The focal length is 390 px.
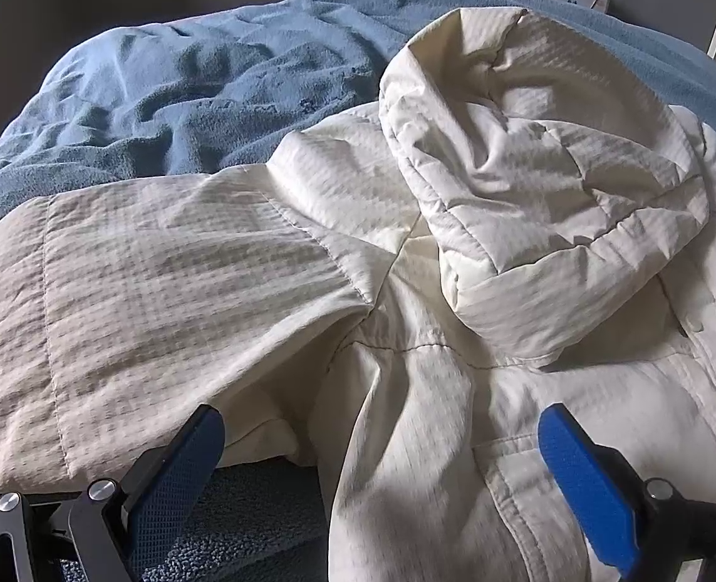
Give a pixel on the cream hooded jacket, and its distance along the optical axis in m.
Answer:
[507,330], 0.164 m

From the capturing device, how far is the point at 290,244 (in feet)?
0.609

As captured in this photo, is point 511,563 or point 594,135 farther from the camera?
point 594,135

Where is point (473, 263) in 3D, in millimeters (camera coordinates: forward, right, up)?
(166, 51, 12)

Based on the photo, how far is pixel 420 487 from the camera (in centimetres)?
12.1

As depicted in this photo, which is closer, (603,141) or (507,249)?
(507,249)

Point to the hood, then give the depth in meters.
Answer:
(540, 162), 0.179 meters

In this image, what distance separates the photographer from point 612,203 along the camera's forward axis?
0.599 feet

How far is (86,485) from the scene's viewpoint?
93mm

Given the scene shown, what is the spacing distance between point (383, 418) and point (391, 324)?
0.044 meters

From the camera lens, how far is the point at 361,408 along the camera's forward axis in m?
0.141

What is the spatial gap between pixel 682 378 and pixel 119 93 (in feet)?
2.077

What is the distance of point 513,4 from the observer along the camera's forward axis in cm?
45.9

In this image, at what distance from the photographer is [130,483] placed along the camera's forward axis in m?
0.068

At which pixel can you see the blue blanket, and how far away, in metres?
[207, 99], 0.342 metres

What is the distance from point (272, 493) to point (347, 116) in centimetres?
26.1

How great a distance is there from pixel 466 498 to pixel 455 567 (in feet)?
0.089

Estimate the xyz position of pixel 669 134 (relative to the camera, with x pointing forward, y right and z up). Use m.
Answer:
(0.233, 0.266, 0.140)

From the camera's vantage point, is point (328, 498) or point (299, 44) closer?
point (328, 498)

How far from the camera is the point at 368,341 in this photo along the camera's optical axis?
0.160 m
